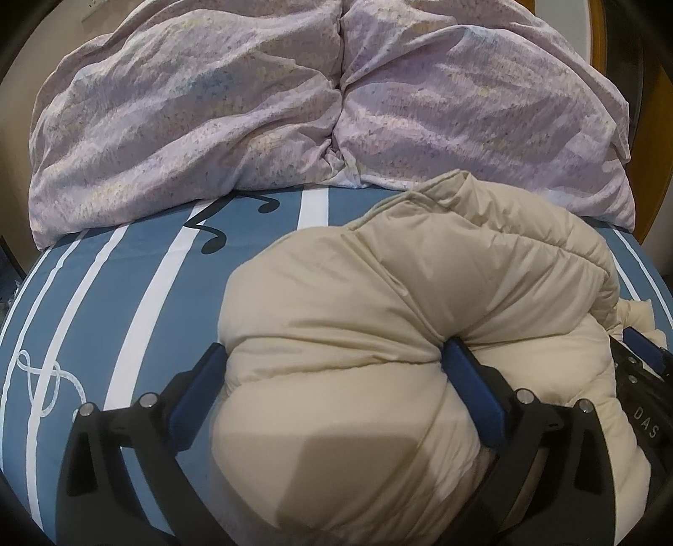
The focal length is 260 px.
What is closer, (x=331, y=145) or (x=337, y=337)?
(x=337, y=337)

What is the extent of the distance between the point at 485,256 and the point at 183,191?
29.8 centimetres

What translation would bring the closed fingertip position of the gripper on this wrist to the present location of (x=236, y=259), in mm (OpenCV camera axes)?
(-81, -48, 75)

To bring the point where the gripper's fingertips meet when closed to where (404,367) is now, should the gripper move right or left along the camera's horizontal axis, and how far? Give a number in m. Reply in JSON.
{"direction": "right", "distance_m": 0.027}

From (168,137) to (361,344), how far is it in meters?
0.310

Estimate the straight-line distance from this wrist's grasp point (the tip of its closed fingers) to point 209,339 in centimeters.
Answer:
8.6

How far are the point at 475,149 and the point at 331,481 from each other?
12.17 inches

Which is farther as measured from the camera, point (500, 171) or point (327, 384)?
point (500, 171)

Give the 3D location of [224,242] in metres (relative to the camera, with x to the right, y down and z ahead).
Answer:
(-0.100, -0.030, 0.221)

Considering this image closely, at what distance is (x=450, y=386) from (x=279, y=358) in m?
0.069

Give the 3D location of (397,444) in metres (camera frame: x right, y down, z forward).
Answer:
(0.021, 0.056, 0.071)

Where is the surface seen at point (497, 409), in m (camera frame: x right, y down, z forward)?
(0.052, 0.043, 0.063)

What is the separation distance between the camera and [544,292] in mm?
98

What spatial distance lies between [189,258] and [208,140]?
132 mm

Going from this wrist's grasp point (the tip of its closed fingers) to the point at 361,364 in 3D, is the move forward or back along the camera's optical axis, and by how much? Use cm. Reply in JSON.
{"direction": "back", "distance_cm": 3.9}

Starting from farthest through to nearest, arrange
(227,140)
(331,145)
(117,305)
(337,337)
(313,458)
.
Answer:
(331,145) > (227,140) > (117,305) > (337,337) > (313,458)

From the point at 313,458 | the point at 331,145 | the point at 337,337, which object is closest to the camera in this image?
the point at 313,458

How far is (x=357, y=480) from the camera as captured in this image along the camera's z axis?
0.207 feet

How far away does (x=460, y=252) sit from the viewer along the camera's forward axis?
9.8 cm

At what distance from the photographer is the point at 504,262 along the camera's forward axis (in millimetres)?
98

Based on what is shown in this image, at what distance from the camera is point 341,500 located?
60 millimetres

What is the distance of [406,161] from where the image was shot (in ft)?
0.832

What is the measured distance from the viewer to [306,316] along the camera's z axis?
94 mm

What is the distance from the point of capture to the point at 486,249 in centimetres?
9.7

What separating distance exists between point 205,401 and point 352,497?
0.061 metres

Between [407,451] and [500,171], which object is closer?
[407,451]

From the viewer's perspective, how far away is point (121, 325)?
6.23 inches
